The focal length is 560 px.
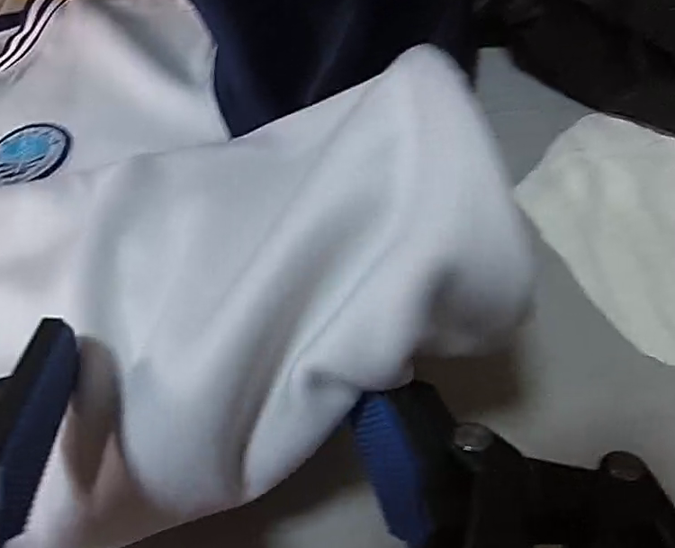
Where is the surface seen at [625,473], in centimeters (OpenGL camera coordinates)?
(5.1, -3.5, -8.2)

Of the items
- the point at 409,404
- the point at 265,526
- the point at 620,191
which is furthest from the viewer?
the point at 620,191

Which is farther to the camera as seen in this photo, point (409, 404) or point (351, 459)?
point (351, 459)

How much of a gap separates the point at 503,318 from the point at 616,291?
106mm

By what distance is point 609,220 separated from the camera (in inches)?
8.11

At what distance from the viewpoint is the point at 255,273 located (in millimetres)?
106

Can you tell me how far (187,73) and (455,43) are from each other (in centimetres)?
15.0

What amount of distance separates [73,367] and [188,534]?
0.251 ft

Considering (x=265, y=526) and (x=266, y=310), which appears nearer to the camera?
(x=266, y=310)

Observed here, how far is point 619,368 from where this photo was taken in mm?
176

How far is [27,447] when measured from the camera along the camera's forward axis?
77 mm

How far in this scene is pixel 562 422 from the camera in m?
0.169

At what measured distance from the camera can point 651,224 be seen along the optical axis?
202 millimetres

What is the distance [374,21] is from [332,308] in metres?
0.234

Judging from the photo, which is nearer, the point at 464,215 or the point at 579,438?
the point at 464,215

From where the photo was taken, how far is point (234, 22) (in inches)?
10.43

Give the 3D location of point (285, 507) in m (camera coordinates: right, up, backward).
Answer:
(-0.012, -0.071, -0.156)

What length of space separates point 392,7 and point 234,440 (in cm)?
27.2

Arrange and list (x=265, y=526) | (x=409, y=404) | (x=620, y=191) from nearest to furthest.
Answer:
(x=409, y=404) < (x=265, y=526) < (x=620, y=191)

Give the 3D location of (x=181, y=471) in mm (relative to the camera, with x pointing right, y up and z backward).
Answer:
(-30, -41, -106)

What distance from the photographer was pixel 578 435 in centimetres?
16.6

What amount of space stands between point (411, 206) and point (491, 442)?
45 mm

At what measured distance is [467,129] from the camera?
105mm
